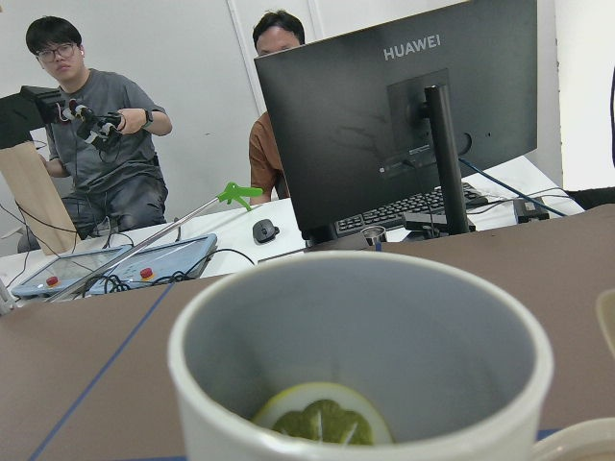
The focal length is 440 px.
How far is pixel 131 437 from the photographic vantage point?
19.57 inches

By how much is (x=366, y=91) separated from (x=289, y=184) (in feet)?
0.686

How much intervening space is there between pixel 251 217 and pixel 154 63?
1.638 metres

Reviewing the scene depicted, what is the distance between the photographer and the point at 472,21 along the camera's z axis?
0.782 m

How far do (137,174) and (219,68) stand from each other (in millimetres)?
948

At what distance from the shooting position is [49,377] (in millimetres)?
657

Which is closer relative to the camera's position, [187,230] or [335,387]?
[335,387]

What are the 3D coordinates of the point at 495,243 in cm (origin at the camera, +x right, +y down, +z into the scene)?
(28.5, 2.2, 67.7)

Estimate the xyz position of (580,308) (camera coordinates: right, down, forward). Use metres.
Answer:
(0.307, 0.090, 0.500)

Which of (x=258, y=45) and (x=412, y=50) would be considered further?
(x=258, y=45)

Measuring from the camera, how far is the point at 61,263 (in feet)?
4.545

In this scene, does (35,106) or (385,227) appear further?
(35,106)

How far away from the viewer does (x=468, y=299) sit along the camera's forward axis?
127 mm

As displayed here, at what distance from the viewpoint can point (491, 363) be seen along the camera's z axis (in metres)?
0.124

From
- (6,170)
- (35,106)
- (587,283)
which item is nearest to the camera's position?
(587,283)

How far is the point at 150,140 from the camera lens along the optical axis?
203.1 centimetres

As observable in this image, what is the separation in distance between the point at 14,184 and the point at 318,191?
1248mm

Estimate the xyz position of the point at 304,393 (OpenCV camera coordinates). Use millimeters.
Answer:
(-1, 53, 144)

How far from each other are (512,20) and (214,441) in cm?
92.4

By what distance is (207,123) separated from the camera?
8.791 ft

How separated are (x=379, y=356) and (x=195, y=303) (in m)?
0.062

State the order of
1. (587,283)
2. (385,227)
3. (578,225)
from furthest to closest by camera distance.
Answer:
(385,227)
(578,225)
(587,283)

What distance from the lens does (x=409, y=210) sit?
1.034 meters
